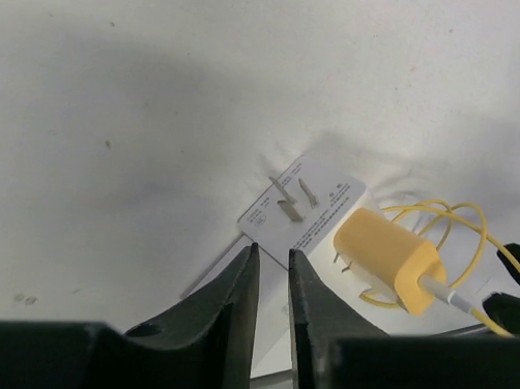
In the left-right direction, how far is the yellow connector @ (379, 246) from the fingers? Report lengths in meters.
0.047 meters right

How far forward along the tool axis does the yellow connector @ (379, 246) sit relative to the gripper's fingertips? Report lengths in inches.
roughly 1.0 inches

